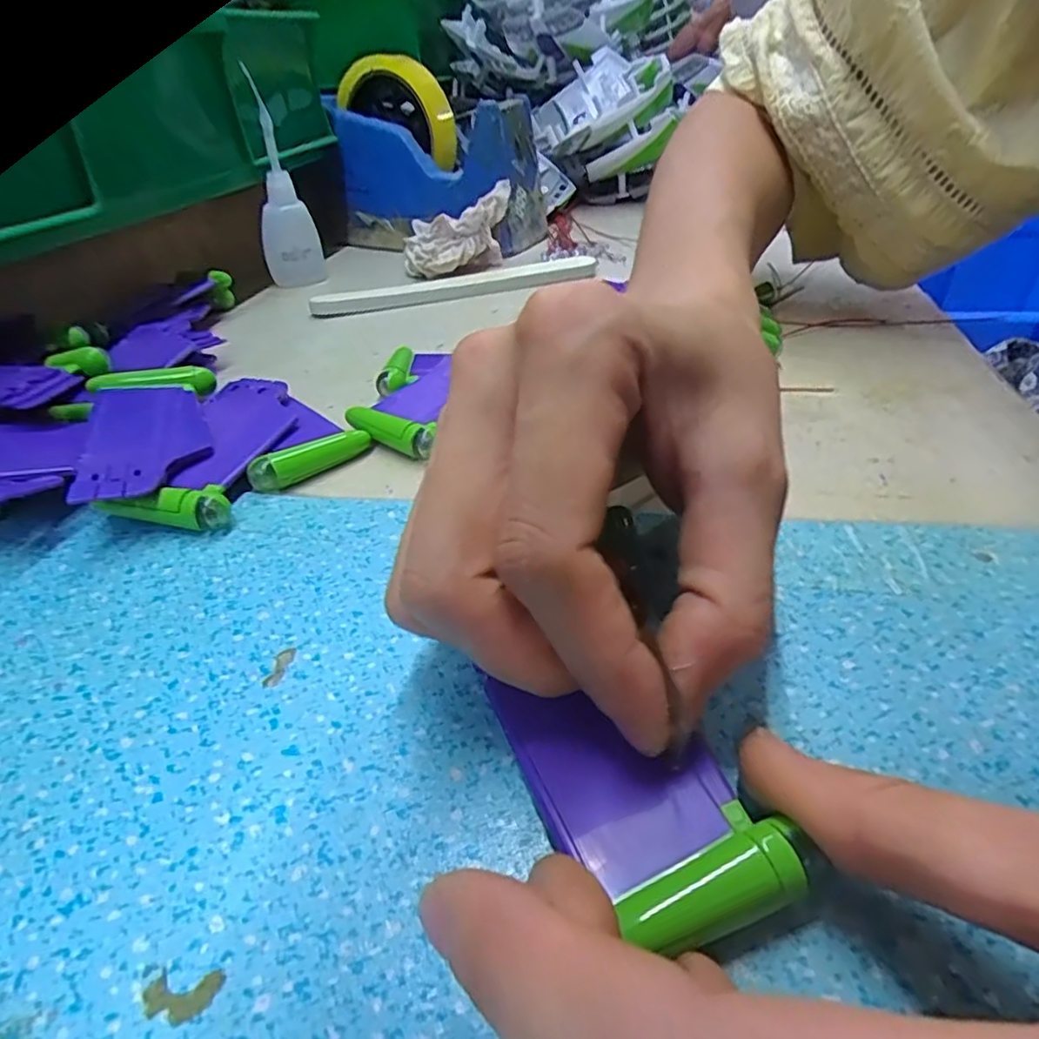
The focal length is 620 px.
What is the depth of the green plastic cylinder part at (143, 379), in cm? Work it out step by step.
Edge pixels: (88, 379), (217, 383)
True span ≈ 5.1 cm
Apparent span = sqrt((217 - 88)^2 + (383 - 379)^2) = 129 px
Distance = focal length * true span / apparent span = 620 * 5.1 / 129 = 24.5 cm
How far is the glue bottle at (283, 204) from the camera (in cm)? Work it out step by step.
Edge pixels: (241, 60), (292, 288)
True span ≈ 14.8 cm
Apparent span = sqrt((292 - 241)^2 + (288 - 60)^2) = 234 px
Distance = focal length * true span / apparent span = 620 * 14.8 / 234 = 39.2 cm
